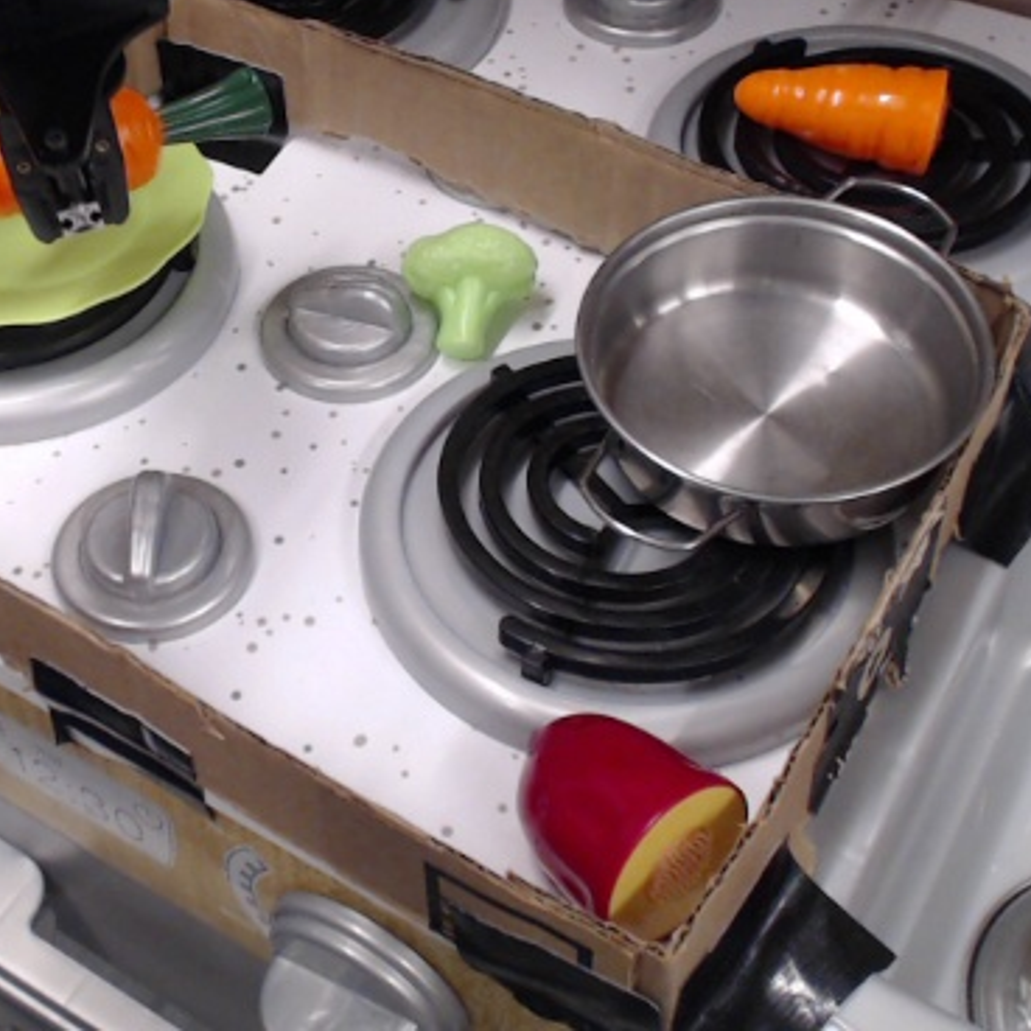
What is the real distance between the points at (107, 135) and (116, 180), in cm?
1.7
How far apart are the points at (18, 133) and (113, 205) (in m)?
0.04
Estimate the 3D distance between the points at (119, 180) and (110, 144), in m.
0.01
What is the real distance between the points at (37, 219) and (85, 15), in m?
0.06
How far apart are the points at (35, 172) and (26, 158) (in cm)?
0.6
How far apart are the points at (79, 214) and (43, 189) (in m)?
0.02
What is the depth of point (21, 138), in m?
0.41
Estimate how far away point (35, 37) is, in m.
0.40
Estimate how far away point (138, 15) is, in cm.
40.6
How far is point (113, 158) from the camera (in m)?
0.42
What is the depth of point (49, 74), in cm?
40.0
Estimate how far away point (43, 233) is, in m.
0.44
